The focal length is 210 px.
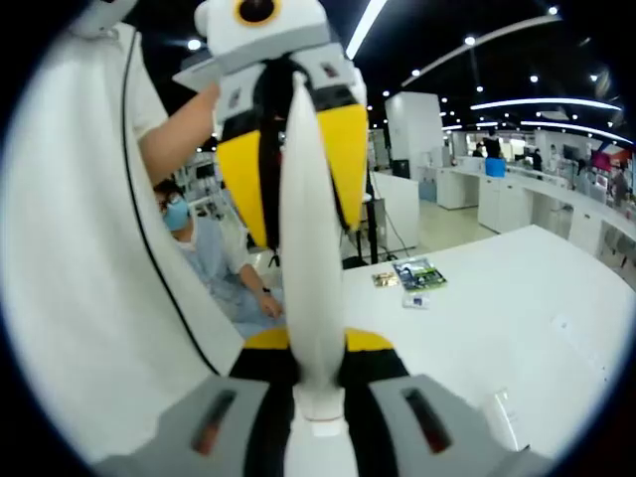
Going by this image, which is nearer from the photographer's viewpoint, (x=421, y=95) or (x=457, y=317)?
(x=457, y=317)

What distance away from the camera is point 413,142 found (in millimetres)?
3675

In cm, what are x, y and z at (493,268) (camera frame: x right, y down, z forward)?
(50.7, 9.5, 44.4)

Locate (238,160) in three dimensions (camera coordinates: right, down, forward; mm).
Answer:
(-31, -29, 73)

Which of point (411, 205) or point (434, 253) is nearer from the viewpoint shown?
point (434, 253)

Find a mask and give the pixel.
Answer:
(176, 215)

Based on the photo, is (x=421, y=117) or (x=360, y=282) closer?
(x=360, y=282)

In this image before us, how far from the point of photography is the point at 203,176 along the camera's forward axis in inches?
184.13

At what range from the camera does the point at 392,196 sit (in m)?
1.946

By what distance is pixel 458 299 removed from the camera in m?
0.386

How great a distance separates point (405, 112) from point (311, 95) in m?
4.587

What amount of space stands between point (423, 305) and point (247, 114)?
47.0 centimetres

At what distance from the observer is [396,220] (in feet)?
6.613

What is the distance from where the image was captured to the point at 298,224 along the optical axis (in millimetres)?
65

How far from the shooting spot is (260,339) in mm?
89

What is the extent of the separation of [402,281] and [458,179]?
11.098ft

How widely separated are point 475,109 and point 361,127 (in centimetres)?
653.3

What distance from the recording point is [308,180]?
0.064 meters
